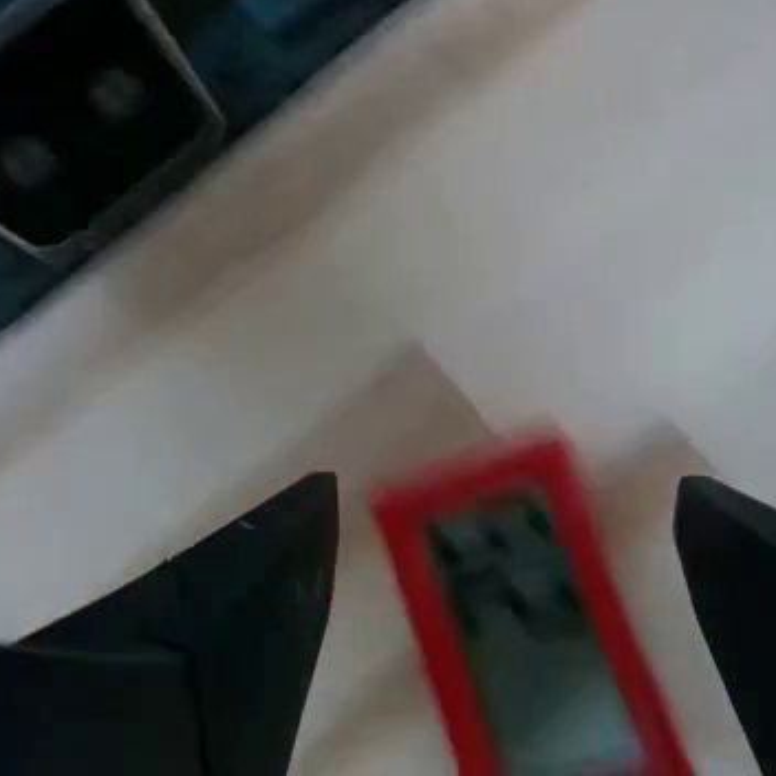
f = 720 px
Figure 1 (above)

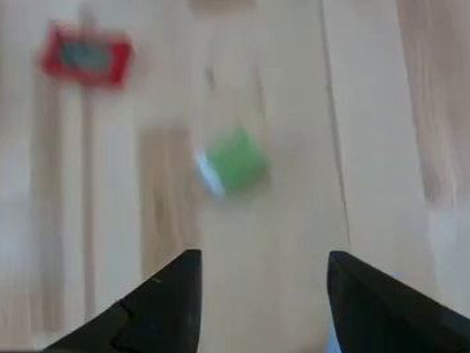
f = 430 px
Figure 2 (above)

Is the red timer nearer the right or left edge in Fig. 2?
left
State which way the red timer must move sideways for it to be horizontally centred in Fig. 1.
left
